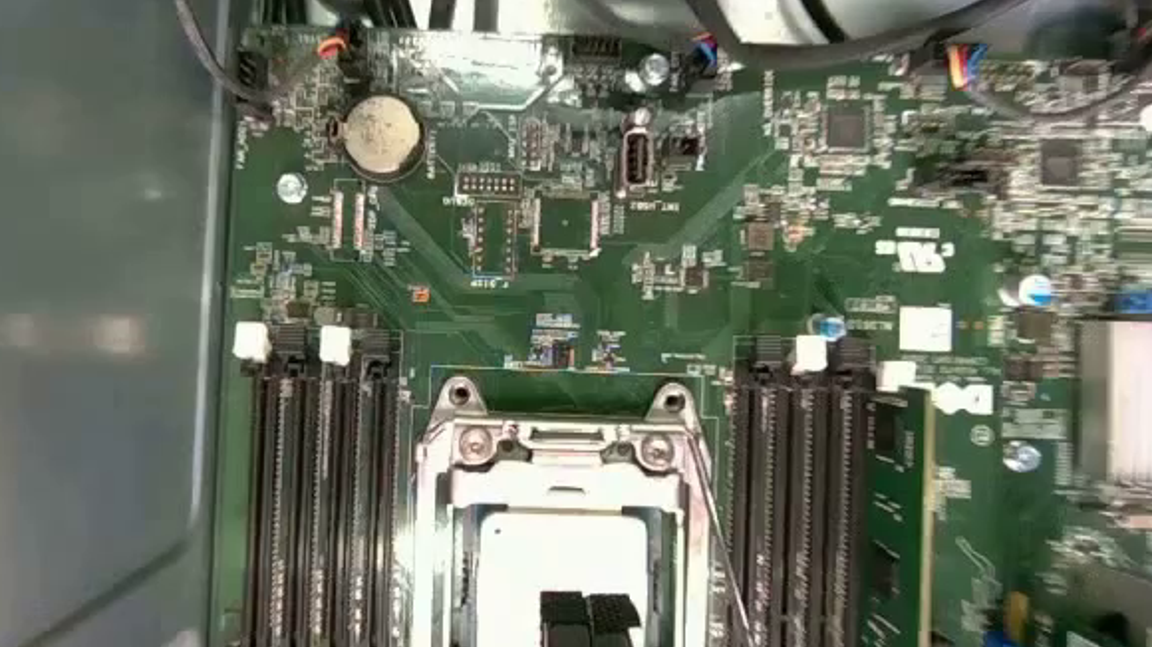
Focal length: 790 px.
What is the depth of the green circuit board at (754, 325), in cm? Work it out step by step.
True size: about 23.3 cm
Edge pixels: (235, 164), (1073, 424)
Size in the image = sqrt((1073 - 235)^2 + (424 - 164)^2) = 877 px
Distance from the camera = focal length * true size / size in the image = 790 * 23.3 / 877 = 21.0 cm
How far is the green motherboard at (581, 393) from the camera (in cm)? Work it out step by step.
True size: about 22.6 cm
Edge pixels: (223, 393), (1079, 393)
Size in the image = 1079 - 223 = 856 px
Distance from the camera = focal length * true size / size in the image = 790 * 22.6 / 856 = 20.9 cm
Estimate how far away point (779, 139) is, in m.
0.209
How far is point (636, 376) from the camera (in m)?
0.206
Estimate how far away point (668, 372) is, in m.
0.206
